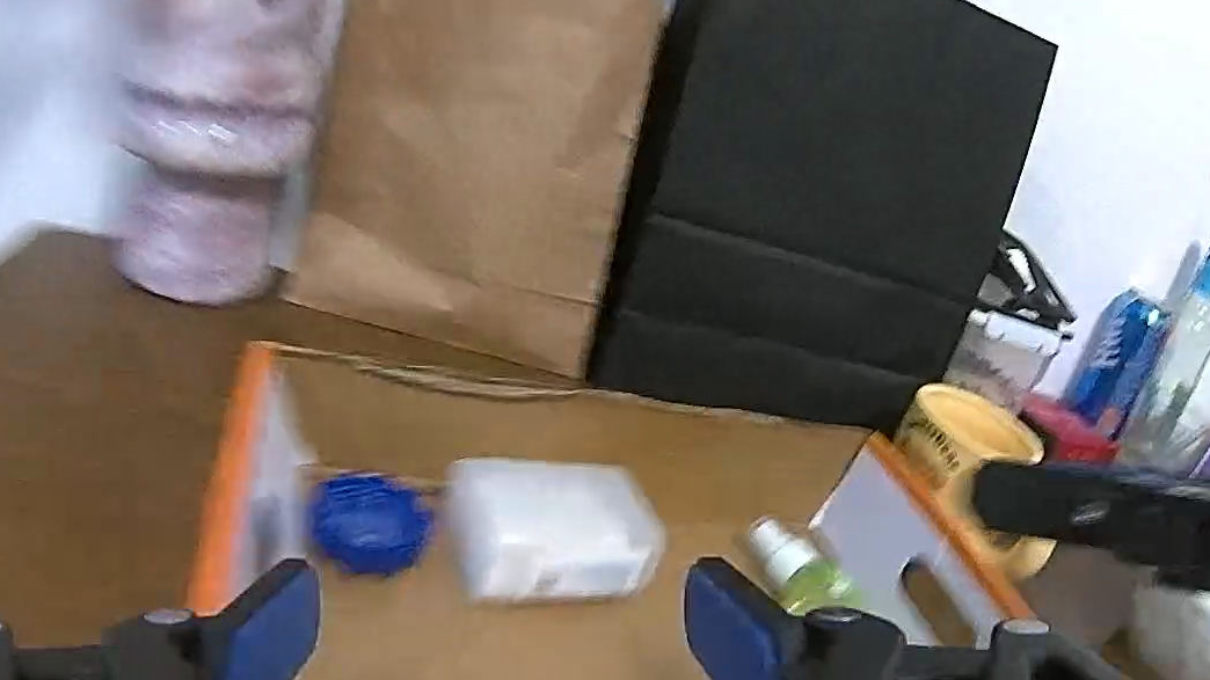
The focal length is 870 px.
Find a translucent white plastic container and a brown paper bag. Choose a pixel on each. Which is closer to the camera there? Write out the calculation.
Translucent white plastic container: pixel (552, 543), depth ≈ 35.9 cm
Brown paper bag: pixel (474, 145), depth ≈ 55.1 cm
Compare the depths: 35.9 < 55.1
Closer to the camera: translucent white plastic container
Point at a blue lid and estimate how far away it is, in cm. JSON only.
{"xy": [370, 521], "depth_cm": 36.5}
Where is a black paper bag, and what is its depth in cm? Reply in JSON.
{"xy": [822, 192], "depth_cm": 52.4}
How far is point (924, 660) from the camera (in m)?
0.093
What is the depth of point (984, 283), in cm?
57.2
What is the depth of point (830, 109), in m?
0.501
